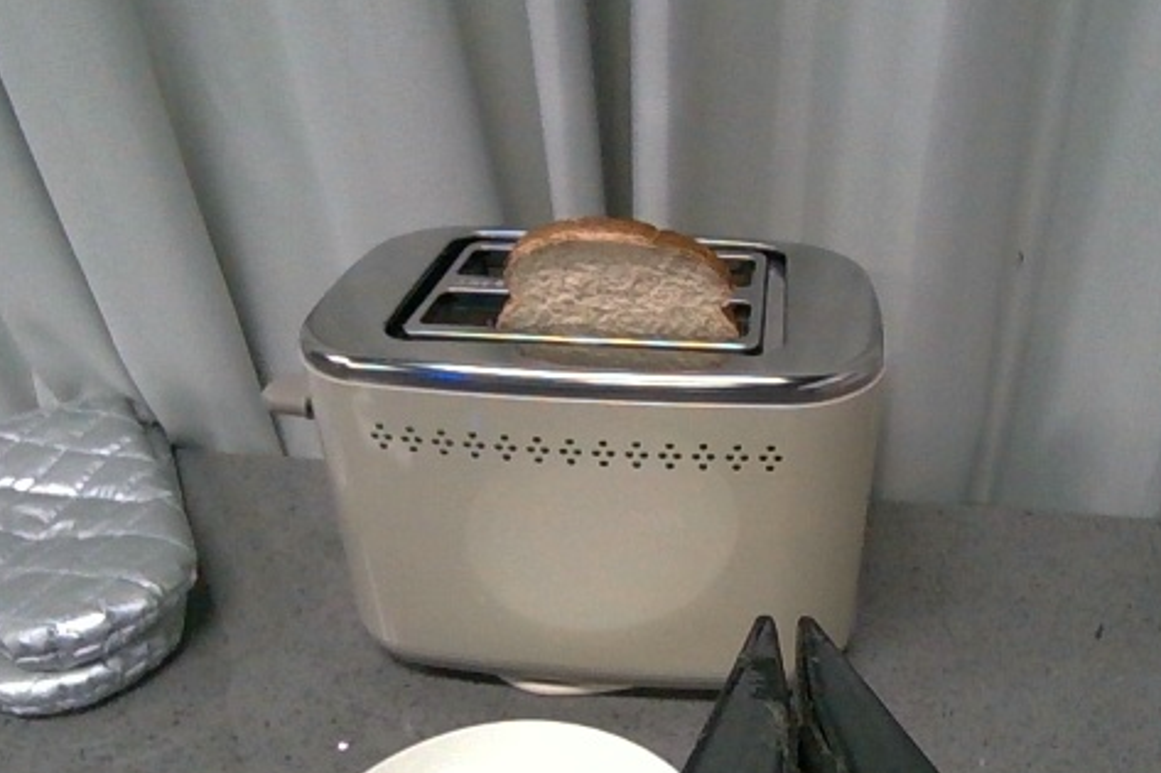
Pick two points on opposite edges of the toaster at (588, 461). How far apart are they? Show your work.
Real span ≈ 23.4 cm
Opposite edges: (325, 451), (869, 473)
Span in pixels = sqrt((869 - 325)^2 + (473 - 451)^2) = 544 px
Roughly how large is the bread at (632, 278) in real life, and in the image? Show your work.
Real span ≈ 9.2 cm
Opposite edges: (503, 273), (729, 282)
Span in pixels = sqrt((729 - 503)^2 + (282 - 273)^2) = 226 px
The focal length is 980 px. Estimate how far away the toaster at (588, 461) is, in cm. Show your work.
Depth = focal length * real span / span in pixels = 980 * 23.4 / 544 = 42.2 cm
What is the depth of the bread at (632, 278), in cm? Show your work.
Depth = focal length * real span / span in pixels = 980 * 9.2 / 226 = 39.9 cm
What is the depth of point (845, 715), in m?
0.082
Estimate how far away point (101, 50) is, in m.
0.528
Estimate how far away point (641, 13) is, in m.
0.510
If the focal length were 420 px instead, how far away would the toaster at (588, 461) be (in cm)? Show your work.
Depth = focal length * real span / span in pixels = 420 * 23.4 / 544 = 18.1 cm
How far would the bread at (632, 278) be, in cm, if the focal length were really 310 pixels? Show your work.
Depth = focal length * real span / span in pixels = 310 * 9.2 / 226 = 12.6 cm
